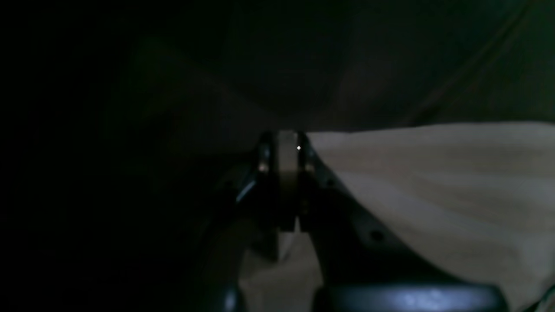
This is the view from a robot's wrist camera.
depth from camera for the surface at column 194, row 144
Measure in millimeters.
183mm.
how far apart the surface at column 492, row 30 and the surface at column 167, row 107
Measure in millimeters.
295mm.
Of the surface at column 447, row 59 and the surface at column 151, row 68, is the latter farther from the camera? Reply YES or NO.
NO.
